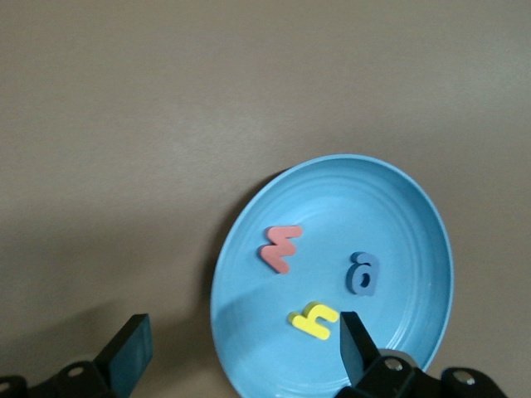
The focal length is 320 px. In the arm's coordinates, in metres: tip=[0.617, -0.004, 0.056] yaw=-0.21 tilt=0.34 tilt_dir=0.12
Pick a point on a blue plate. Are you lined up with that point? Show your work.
Blue plate: at (353, 203)
Spot straight below the gripper: (227, 293)
Gap right in the picture ≈ 0.102 m
Gap up in the picture ≈ 0.055 m
Picture right, in the arm's axes = (cos(yaw), sin(yaw)) = (cos(-0.21), sin(-0.21)) = (0.978, -0.208)
Picture up, in the arm's axes = (-sin(yaw), cos(yaw)) = (0.208, 0.978)
Move = gap right × picture right + gap up × picture up = 0.102 × (0.978, -0.208) + 0.055 × (0.208, 0.978) = (0.111, 0.033) m
Goal = tip + move = (0.617, -0.004) + (0.111, 0.033) = (0.728, 0.029) m
Length of the move = √(0.111² + 0.033²) = 0.116 m
Lined up (within 0.02 m)? 0.116 ≥ 0.02, so no
